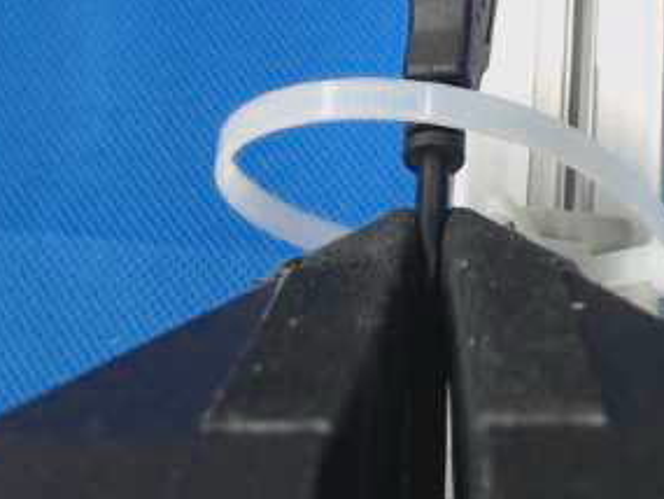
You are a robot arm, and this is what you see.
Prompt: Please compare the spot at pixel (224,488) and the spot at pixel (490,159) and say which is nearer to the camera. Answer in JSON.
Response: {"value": "spot at pixel (224,488)"}

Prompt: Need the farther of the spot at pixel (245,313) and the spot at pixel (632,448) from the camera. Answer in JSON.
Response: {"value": "spot at pixel (245,313)"}

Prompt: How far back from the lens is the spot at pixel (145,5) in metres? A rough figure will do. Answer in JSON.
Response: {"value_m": 0.26}

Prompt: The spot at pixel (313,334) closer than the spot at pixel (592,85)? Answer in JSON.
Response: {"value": true}

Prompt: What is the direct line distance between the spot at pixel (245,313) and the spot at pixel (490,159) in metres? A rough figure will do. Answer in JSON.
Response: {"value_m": 0.10}

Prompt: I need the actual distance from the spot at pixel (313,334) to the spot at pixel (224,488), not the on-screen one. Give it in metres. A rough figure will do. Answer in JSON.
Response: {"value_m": 0.03}

